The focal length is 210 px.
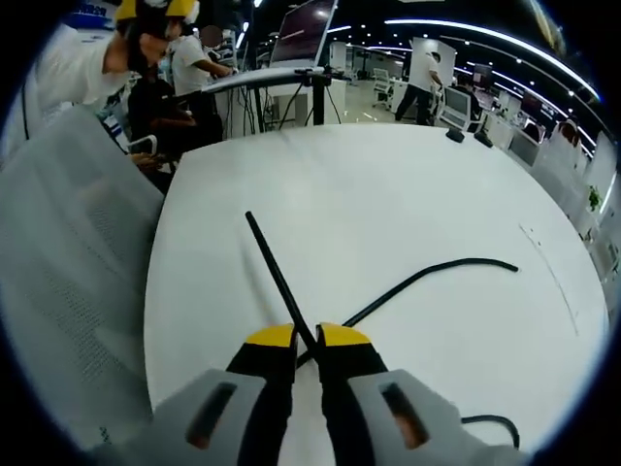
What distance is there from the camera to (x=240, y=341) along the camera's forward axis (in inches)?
5.39

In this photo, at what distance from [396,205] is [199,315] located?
0.833 feet

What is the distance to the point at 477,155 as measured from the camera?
0.43 m

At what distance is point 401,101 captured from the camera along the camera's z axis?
284.1cm

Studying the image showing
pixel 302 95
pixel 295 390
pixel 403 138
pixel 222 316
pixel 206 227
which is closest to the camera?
pixel 295 390

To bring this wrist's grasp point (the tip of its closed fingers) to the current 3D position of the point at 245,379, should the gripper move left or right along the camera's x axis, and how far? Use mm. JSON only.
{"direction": "left", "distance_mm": 27}

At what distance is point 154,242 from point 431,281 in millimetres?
318

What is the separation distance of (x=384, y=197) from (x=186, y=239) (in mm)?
255

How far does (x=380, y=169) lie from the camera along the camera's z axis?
1.019 feet

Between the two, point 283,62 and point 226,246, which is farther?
point 283,62

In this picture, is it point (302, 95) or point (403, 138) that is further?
point (302, 95)

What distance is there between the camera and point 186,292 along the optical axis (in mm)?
163

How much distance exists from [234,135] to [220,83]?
1242 mm

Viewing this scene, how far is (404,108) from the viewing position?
9.307ft

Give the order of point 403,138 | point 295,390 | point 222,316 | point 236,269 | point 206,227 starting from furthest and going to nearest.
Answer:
point 403,138 > point 206,227 > point 236,269 > point 222,316 > point 295,390

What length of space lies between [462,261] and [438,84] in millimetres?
3463

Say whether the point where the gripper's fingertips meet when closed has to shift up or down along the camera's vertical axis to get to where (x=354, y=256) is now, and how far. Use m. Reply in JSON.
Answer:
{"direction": "up", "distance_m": 0.041}

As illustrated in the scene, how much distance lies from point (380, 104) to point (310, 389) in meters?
4.80

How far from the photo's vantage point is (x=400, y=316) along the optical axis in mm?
151

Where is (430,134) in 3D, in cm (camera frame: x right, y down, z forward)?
(36.3, -30.5, 48.9)

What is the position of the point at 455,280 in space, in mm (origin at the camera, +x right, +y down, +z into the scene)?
(150, 47, 170)

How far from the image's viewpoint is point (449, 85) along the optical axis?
59.79 inches

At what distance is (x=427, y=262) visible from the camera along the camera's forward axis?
186 mm

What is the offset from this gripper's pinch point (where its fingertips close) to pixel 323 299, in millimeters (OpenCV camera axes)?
(7, -8, 38)

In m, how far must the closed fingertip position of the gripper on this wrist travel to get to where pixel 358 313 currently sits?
0.04

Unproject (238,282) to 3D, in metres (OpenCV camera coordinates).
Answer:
(-0.065, 0.043, 0.173)
